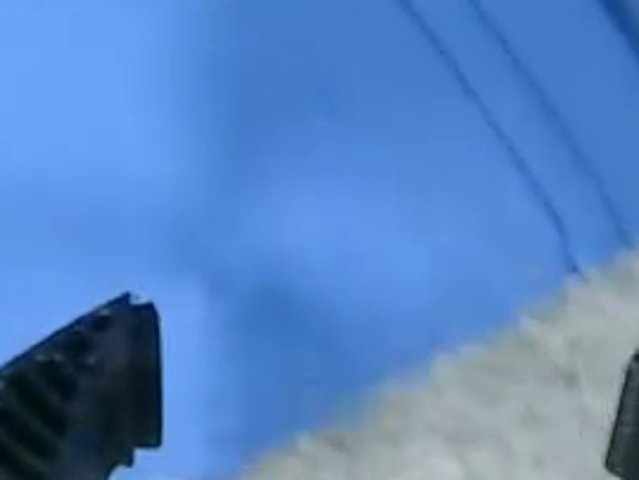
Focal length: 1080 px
The depth of the point at [36, 24] is 14.3cm.
The distance between the lens and the point at [276, 447] is 17.2cm.
From the lens, the point at [454, 41] is about 14.2cm away.
Looking through the camera, the point at [314, 417] is about 16.8cm away.
Relative to the camera, the point at [511, 245] sits at a depth of 15.2cm.
